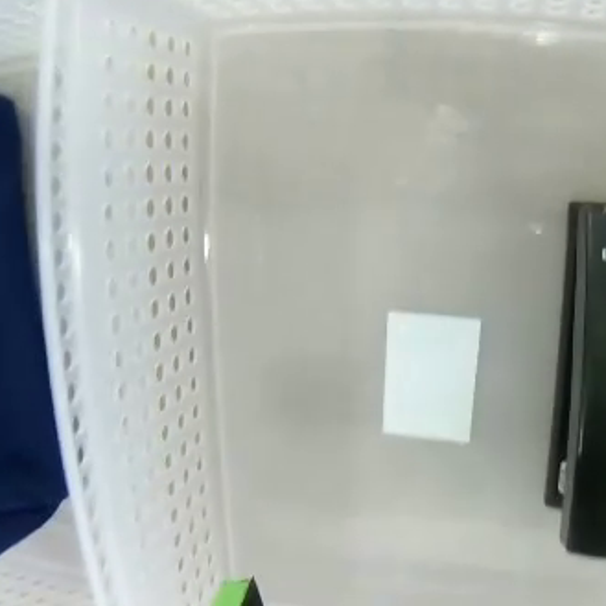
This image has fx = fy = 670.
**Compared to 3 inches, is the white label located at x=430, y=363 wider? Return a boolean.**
false

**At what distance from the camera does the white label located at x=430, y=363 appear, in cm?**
25.8 centimeters

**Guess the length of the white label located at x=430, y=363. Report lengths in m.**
0.050 meters

